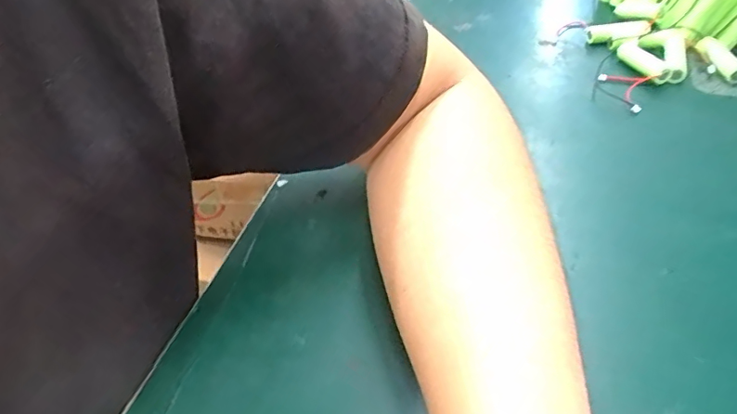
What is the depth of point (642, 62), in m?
0.401
